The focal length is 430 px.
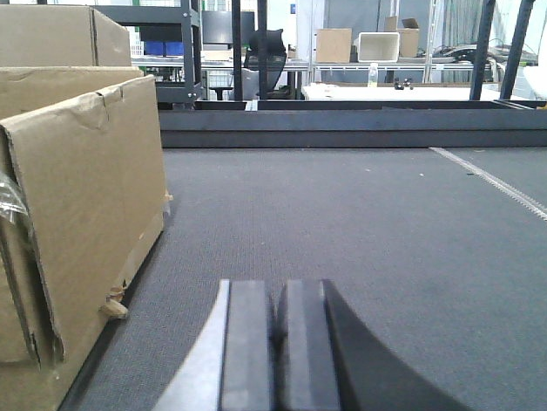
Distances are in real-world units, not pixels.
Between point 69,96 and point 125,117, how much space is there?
151 mm

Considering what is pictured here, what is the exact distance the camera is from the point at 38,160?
24.4 cm

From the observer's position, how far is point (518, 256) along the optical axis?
0.493 meters

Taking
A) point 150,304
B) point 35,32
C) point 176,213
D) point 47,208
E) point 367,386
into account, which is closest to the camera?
point 367,386

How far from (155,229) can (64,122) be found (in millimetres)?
250

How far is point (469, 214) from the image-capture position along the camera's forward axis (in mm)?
609

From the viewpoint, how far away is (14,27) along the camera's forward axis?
2.791 ft

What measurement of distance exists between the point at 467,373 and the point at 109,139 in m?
0.331

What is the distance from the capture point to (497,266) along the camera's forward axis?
0.471 m

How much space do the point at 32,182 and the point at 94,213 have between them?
8.5 cm

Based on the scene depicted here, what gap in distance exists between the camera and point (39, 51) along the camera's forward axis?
873 mm

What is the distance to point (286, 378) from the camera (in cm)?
7.6

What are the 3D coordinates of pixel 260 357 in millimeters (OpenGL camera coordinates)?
(-2, -28, -81)

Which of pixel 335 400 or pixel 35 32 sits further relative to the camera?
pixel 35 32

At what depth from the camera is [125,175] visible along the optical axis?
0.393 metres

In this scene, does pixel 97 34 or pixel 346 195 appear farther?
pixel 97 34

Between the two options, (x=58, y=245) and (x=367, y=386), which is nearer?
(x=367, y=386)

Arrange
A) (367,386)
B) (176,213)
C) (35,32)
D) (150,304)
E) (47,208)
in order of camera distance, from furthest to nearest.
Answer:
(35,32) > (176,213) > (150,304) > (47,208) > (367,386)

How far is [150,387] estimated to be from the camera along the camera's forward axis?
31.1cm

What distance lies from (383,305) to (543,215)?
35.0 centimetres

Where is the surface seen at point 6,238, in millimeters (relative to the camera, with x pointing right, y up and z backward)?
(-142, -18, -230)

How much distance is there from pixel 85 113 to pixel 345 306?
272 millimetres

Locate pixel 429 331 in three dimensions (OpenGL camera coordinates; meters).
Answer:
(0.132, -0.106, -0.370)
